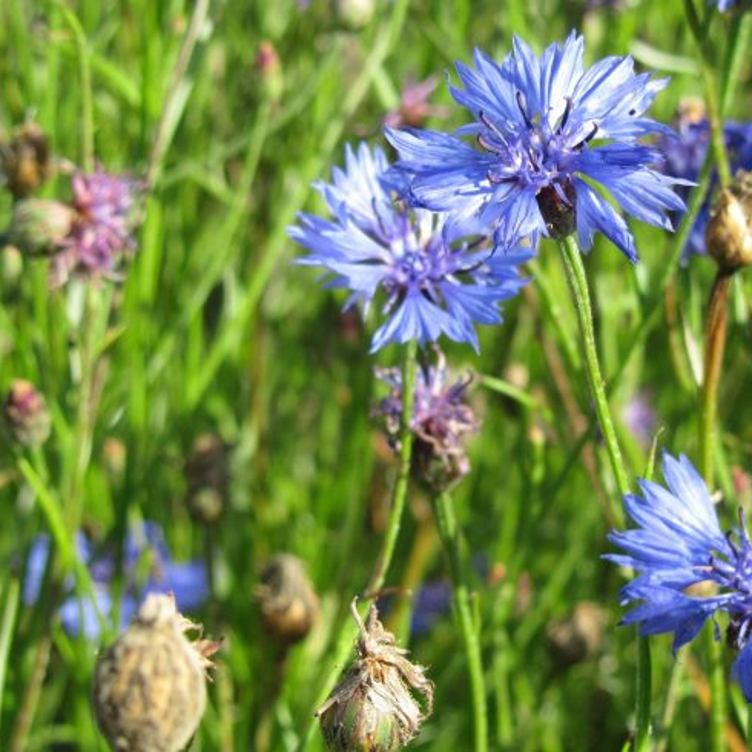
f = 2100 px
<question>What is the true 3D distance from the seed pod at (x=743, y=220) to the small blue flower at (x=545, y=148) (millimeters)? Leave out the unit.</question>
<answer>35</answer>
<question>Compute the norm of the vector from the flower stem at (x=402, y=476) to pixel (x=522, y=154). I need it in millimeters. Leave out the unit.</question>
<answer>61</answer>
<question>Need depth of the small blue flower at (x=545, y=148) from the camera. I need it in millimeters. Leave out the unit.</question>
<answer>281</answer>
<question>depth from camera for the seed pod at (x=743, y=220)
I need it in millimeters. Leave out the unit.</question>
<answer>300</answer>
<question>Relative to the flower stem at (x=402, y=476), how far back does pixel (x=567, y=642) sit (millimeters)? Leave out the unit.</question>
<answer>89</answer>
